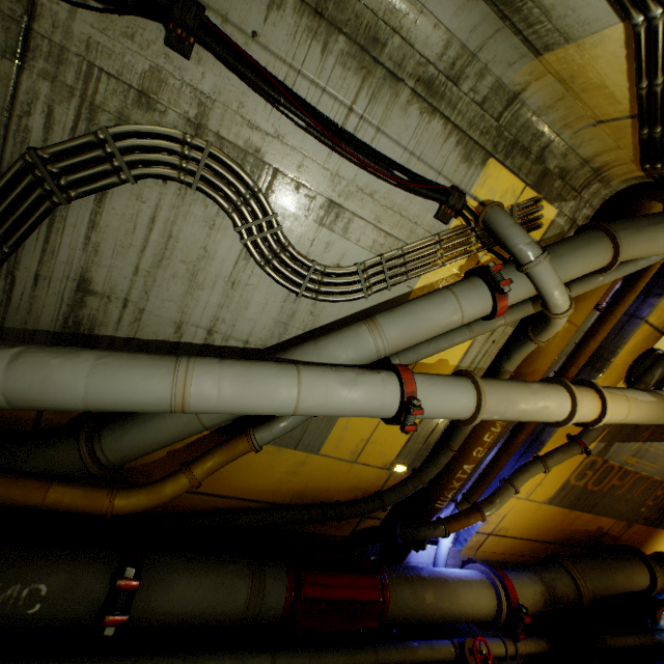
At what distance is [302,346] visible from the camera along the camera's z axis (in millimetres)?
3594

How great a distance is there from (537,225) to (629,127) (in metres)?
1.20

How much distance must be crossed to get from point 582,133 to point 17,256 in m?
5.95

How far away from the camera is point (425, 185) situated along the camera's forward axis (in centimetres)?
365

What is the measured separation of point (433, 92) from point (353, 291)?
2.18m

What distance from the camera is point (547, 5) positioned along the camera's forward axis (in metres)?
2.59

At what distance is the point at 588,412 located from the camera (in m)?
4.19

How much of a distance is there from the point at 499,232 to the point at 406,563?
618 cm

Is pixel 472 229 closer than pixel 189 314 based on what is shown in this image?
No

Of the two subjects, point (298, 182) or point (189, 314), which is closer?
point (298, 182)

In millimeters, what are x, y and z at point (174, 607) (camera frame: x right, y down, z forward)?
(-1725, 3024, 3645)

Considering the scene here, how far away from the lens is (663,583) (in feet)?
24.8

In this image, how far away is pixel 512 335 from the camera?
17.3 ft

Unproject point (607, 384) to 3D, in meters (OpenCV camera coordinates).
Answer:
(5.02, 0.96, 6.05)

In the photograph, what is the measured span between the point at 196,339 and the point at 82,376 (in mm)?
1370

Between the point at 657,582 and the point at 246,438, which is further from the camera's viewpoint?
the point at 657,582

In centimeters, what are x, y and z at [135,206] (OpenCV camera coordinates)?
(-185, -118, 313)

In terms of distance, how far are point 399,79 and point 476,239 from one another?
1.93 meters

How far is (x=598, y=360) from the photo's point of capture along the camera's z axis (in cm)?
600

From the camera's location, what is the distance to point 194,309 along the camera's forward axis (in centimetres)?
365

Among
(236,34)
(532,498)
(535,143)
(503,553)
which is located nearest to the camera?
(236,34)

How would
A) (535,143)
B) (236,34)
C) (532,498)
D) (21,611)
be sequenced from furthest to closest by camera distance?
(532,498), (535,143), (21,611), (236,34)

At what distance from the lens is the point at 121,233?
3.19 meters
